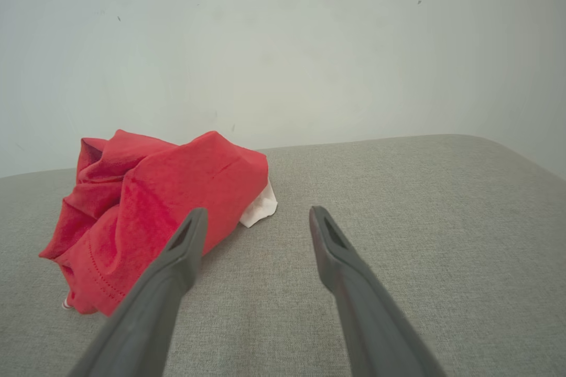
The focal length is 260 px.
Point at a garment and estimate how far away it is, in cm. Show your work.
Position in the image: (147, 178)
Endpoints: (47, 257), (229, 142)
Size in pixels = sqrt((229 - 47)^2 + (257 - 142)^2) = 215 px
Real size: about 17.5 cm
Distance = focal length * real size / size in pixels = 260 * 17.5 / 215 = 21.2 cm
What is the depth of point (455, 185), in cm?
28.8
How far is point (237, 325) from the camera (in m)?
0.18
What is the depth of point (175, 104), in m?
0.58
